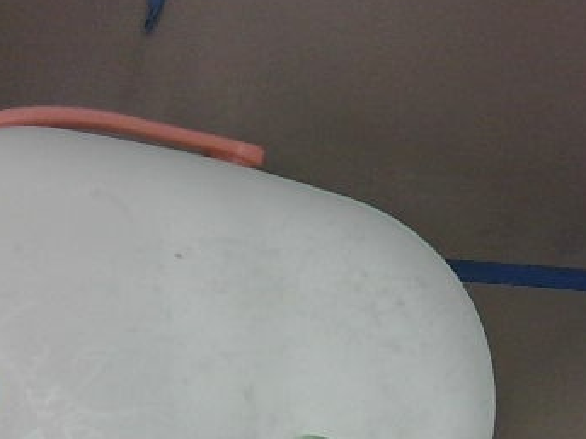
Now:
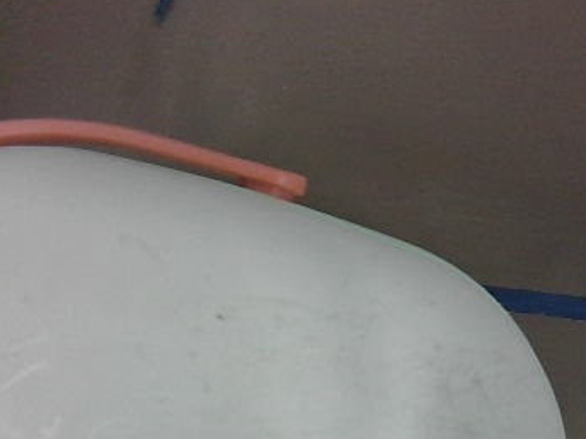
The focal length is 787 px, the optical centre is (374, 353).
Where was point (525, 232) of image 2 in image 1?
[490, 207]
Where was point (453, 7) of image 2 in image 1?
[413, 5]
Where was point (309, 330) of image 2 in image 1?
[254, 264]
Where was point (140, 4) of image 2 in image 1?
[131, 17]
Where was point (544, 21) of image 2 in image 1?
[497, 12]
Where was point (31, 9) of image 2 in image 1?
[34, 27]
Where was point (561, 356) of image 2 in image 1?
[529, 322]
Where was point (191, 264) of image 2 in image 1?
[153, 213]
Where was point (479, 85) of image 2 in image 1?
[440, 75]
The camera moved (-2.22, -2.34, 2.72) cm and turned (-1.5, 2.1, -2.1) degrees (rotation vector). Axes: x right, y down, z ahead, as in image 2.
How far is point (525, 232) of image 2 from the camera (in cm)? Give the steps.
Match in image 1: (490, 207)
Lens distortion: small
Corrected for the turn = (490, 207) rotated by (1.5, -2.1, 2.1) degrees = (467, 190)
Shift in x = 467 - 525 = -58 px
Pixels from centre = 467 - 374 = 93 px
Depth = (focal length × move right - pixels from centre × move ahead) / shift = (787 × (-2.22) - 93 × 2.72) / (-58) = (-1747.14 - 252.96) / (-58) = -2000.1 / (-58) = 34.5 cm
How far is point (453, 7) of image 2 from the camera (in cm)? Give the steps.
Match in image 1: (413, 5)
Lens distortion: small
Corrected for the turn = (413, 5) rotated by (1.5, -2.1, 2.1) degrees = (398, -18)
Shift in x = 398 - 453 = -55 px
Pixels from centre = 398 - 374 = 24 px
Depth = (focal length × move right - pixels from centre × move ahead) / shift = (787 × (-2.22) - 24 × 2.72) / (-55) = (-1747.14 - 65.28) / (-55) = -1812.42 / (-55) = 33.0 cm
